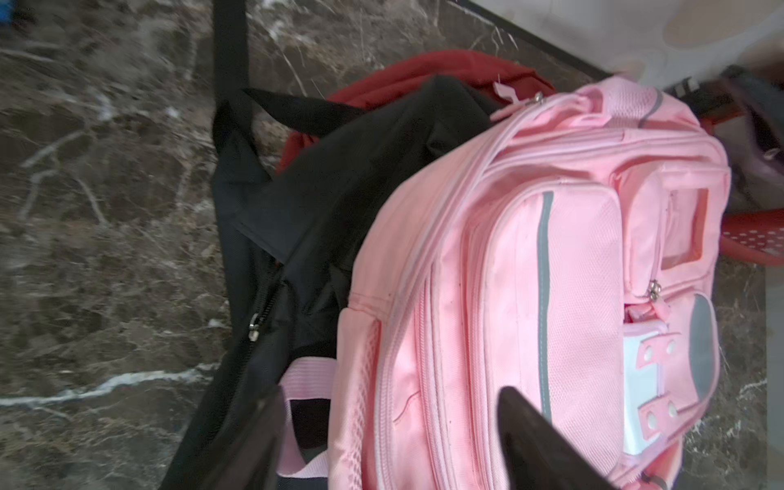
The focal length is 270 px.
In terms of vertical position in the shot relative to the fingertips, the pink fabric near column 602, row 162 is further up.
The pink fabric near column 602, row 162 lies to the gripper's right.
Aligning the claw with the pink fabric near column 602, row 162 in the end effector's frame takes 5.8 in right and 2.0 in up.
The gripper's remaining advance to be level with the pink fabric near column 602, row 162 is 5.1 in.
